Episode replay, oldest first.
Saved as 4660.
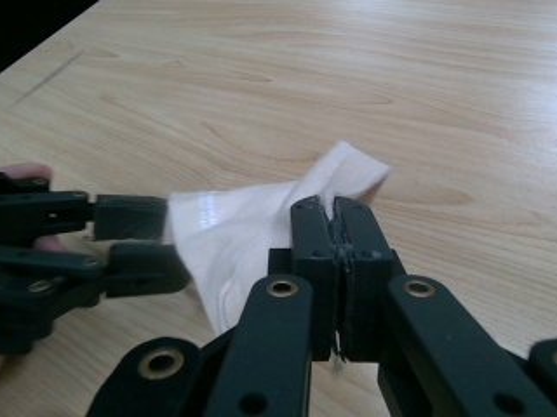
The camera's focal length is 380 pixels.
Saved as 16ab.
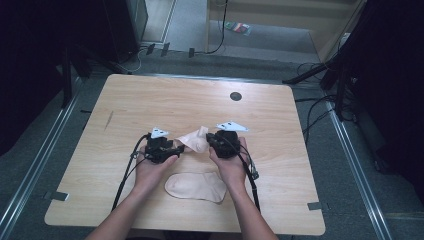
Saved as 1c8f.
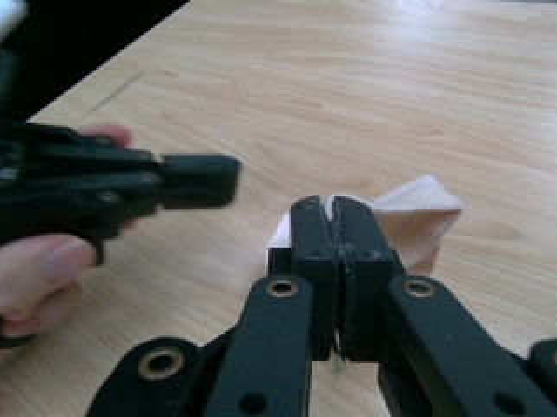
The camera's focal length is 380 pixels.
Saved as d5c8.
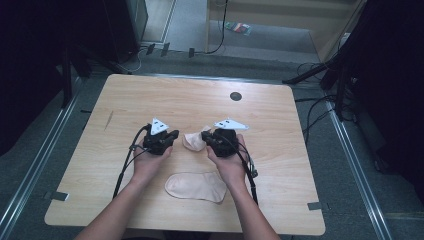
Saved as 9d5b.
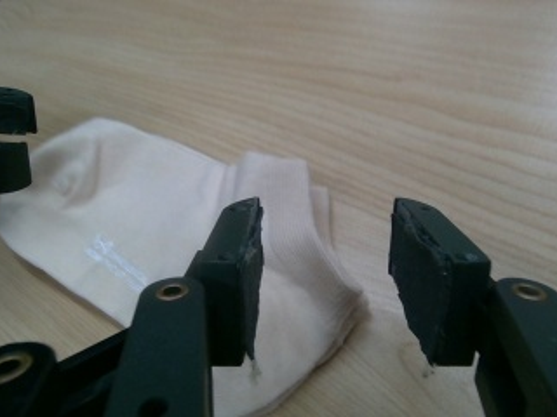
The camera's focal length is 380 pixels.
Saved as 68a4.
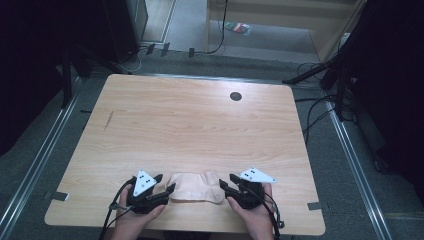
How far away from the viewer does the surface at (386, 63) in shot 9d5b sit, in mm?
Estimated at 211 millimeters.
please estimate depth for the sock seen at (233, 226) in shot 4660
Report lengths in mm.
Close to 162 millimeters.
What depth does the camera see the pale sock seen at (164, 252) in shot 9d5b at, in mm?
The pale sock seen at (164, 252) in shot 9d5b sits about 172 millimeters away.
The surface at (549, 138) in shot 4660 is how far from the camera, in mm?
Around 207 millimeters.
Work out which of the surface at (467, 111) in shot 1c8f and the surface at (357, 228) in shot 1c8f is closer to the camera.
Going with the surface at (357, 228) in shot 1c8f.
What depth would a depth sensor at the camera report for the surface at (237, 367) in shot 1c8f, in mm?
The surface at (237, 367) in shot 1c8f sits about 47 millimeters away.
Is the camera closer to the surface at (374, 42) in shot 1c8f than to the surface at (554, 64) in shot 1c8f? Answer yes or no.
no
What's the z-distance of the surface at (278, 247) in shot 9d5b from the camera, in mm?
Its depth is about 147 millimeters.
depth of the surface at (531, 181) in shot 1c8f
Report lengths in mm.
The camera is 216 millimeters from the surface at (531, 181) in shot 1c8f.
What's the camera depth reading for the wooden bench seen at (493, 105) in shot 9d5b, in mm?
Approximately 175 millimeters.
